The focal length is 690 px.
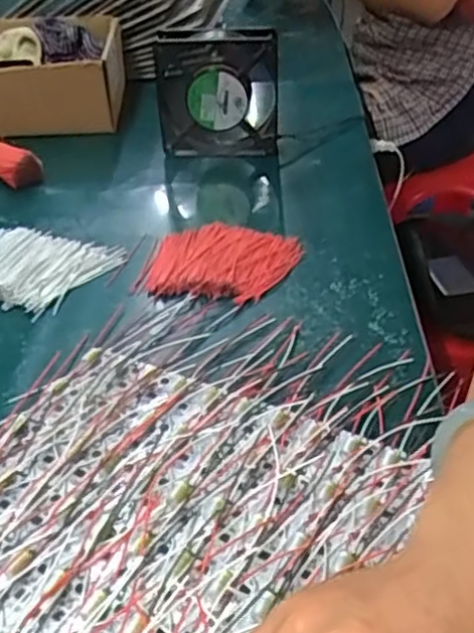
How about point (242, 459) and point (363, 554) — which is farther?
point (242, 459)

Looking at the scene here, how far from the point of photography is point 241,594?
31.2 centimetres

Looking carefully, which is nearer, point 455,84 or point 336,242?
point 336,242

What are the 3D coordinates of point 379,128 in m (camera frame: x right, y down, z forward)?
(0.250, -0.329, 1.192)

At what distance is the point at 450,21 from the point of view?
1131mm

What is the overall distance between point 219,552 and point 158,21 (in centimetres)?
72.9

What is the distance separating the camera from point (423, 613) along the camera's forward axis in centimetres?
22.3

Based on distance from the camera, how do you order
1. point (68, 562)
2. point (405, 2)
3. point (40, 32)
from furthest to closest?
point (405, 2) > point (40, 32) > point (68, 562)

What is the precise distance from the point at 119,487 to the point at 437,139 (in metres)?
1.032

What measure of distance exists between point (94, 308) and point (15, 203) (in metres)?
0.192

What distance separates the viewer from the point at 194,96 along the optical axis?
0.678 m

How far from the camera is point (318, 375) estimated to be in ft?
1.411

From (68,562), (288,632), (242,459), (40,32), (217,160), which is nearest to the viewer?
(288,632)

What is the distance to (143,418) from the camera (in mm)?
400

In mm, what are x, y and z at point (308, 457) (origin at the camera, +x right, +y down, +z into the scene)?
(39, 76, 374)

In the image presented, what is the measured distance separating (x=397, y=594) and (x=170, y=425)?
0.634 ft

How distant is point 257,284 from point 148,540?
0.761ft

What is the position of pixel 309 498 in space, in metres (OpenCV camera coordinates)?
(0.037, 0.093, 0.352)

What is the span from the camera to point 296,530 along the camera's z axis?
33.8 cm

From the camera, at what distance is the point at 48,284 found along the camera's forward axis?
1.705 ft

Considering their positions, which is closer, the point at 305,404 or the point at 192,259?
the point at 305,404

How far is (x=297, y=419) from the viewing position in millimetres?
394

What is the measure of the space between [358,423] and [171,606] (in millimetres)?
148
